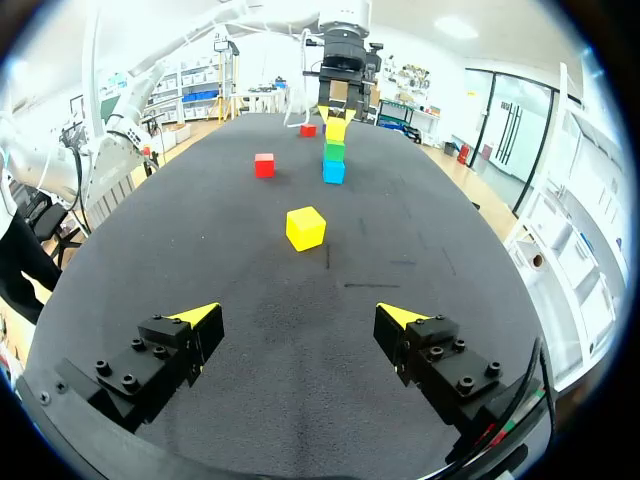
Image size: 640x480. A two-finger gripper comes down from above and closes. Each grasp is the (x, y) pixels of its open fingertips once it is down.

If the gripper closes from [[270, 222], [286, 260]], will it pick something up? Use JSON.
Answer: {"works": false, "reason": "slips"}

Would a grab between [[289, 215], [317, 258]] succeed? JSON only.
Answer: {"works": true}

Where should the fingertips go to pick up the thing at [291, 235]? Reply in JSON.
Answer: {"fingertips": [[279, 242], [332, 234]]}

